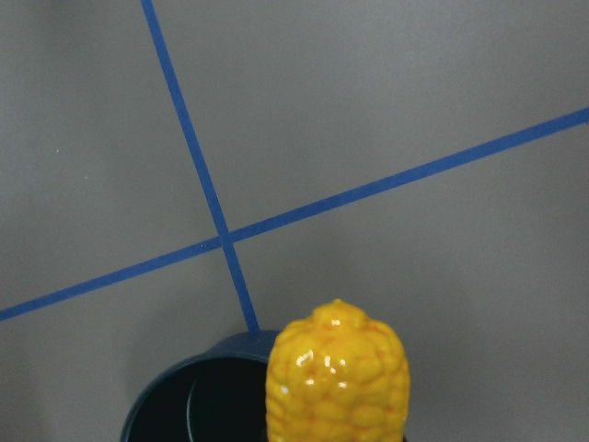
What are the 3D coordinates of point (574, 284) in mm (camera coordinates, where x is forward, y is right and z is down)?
(311, 206, 46)

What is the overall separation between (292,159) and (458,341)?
19.4 centimetres

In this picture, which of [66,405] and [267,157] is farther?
[66,405]

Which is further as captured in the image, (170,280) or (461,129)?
(170,280)

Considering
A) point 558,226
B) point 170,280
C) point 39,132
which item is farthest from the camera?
point 39,132

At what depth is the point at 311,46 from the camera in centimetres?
35.3

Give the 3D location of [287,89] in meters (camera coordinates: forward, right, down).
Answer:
(0.357, -0.005, -0.109)

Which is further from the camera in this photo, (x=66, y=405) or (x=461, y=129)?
(x=66, y=405)

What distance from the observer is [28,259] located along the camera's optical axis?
41.0 centimetres

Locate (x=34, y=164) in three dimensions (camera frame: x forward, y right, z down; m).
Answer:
(0.409, -0.249, -0.054)

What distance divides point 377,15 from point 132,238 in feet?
0.93

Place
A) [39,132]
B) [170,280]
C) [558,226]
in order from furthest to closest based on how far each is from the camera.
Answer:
[39,132]
[170,280]
[558,226]

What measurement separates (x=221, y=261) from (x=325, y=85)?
172mm

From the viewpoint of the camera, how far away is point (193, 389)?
0.36m

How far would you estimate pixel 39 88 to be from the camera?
16.12 inches

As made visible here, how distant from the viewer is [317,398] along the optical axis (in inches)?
5.32

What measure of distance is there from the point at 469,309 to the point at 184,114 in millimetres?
286

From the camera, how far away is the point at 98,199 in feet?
1.29

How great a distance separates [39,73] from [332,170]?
301mm

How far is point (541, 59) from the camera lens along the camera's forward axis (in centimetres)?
31.6

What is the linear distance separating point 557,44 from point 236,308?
323 millimetres

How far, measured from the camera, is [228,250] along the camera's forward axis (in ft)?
1.20

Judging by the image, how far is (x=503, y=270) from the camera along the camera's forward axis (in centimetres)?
32.0
